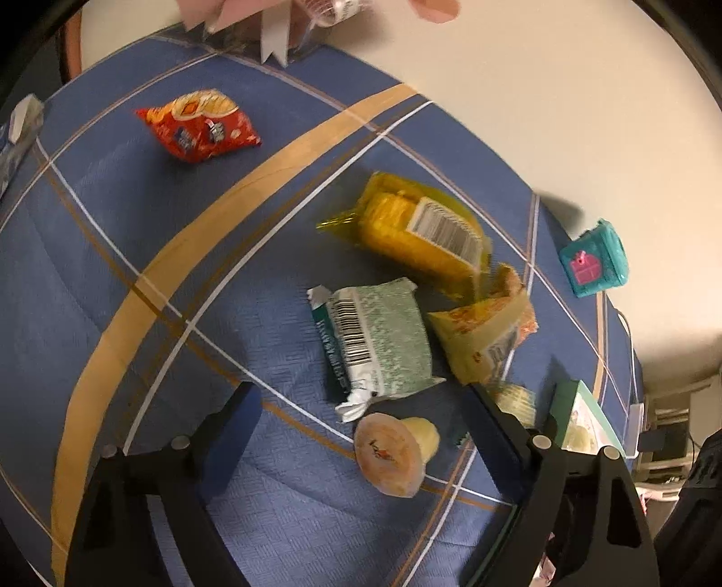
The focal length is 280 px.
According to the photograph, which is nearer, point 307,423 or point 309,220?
point 307,423

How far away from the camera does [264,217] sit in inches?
6.22

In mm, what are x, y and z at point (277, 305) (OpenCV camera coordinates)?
(-45, -3, 148)

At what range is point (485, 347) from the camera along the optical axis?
15.5 cm

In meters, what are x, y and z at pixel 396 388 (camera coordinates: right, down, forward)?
(0.019, 0.039, 0.135)

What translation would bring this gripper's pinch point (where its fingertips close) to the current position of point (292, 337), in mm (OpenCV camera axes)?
(-36, -20, 16)

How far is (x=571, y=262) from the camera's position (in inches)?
11.00

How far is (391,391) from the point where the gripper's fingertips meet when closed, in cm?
1.7

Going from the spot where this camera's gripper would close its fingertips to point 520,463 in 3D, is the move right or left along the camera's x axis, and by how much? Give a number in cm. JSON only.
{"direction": "right", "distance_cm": 4.6}

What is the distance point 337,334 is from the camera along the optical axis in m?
0.13

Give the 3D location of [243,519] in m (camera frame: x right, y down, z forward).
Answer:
(-0.062, 0.112, 0.108)

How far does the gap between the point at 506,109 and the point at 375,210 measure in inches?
11.33

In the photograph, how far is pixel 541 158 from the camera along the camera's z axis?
0.28 meters

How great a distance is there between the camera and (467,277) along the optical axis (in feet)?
0.49

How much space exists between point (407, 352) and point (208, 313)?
0.352 feet

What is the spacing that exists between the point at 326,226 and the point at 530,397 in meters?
0.19

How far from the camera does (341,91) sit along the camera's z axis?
0.735ft

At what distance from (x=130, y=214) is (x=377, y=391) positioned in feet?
0.60

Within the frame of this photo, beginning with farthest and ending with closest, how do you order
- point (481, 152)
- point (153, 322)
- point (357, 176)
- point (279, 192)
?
1. point (481, 152)
2. point (357, 176)
3. point (279, 192)
4. point (153, 322)

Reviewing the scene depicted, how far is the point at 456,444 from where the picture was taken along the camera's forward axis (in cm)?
16.6

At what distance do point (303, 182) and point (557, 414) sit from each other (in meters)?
0.29

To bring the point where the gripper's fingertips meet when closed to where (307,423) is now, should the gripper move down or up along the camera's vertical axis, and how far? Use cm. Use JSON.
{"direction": "down", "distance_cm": 2.5}

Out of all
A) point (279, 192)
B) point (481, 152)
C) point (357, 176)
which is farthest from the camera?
point (481, 152)

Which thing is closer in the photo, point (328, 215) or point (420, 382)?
point (420, 382)

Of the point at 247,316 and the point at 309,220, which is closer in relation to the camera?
the point at 247,316

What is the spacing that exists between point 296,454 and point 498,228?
260 mm

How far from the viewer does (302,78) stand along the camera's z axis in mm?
212
